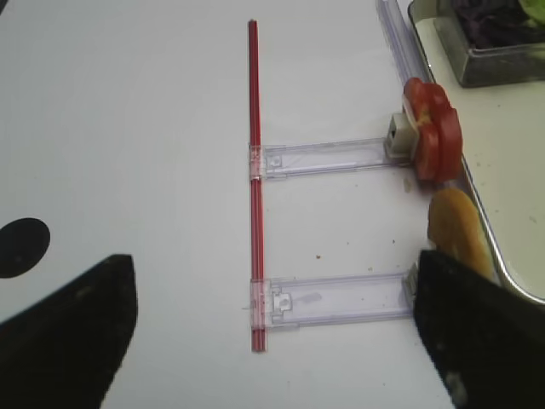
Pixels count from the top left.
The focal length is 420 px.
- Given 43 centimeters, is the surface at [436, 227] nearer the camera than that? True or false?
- True
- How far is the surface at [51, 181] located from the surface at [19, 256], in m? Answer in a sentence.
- The segment joining the surface at [51, 181] and the surface at [19, 256] has a length of 0.081 meters.
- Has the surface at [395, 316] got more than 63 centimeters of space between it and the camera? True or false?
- False
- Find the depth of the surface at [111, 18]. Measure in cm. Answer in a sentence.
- In camera coordinates, the surface at [111, 18] has a depth of 56.8 centimeters.
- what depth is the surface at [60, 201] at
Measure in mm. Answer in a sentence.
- The distance between the lens and the surface at [60, 201] is 410 millimeters.
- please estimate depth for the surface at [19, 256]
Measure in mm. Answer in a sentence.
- The surface at [19, 256] lies at roughly 382 millimeters from the camera.
